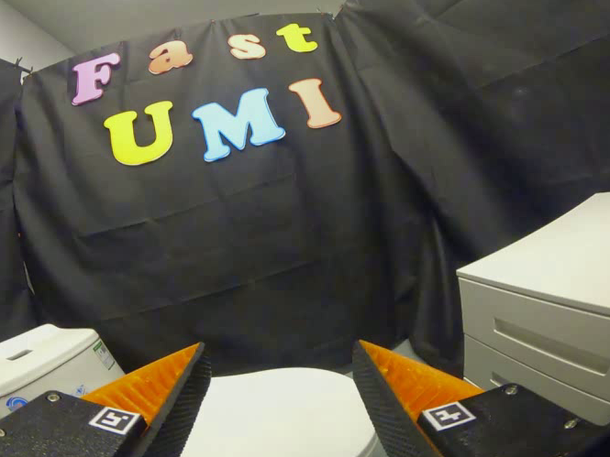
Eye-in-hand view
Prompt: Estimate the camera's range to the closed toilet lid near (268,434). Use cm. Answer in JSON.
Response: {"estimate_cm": 33.8}

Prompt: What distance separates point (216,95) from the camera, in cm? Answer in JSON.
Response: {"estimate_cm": 120.6}

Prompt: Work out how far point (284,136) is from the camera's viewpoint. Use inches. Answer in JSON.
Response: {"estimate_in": 48.8}

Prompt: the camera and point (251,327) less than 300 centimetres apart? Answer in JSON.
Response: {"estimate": true}

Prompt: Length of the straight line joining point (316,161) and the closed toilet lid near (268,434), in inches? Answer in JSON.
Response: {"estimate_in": 44.6}

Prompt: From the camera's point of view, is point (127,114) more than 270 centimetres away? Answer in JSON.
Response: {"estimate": false}

